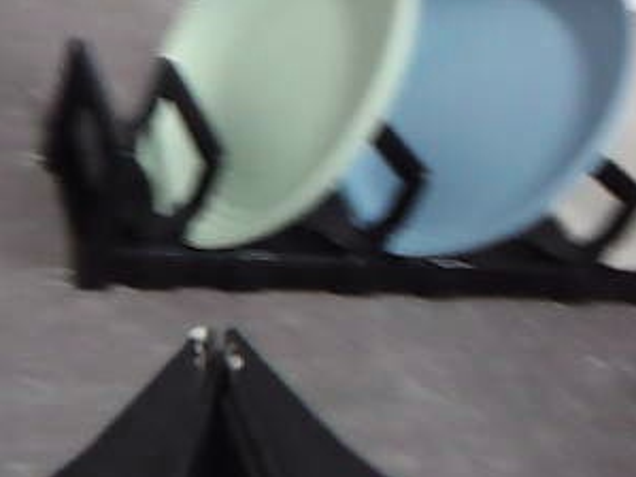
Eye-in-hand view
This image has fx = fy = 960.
Verify: the green plate seen at (296, 58) has smaller depth from the camera than point (26, 386). Answer yes or no.
no

Verify: point (132, 184) has smaller depth from the camera than point (634, 288). Answer yes or no.
yes

Verify: point (175, 211) has smaller depth from the camera than point (511, 64). Answer yes or no.
yes

Verify: point (18, 145) has smaller depth from the camera than point (349, 79). Answer yes or no.
no

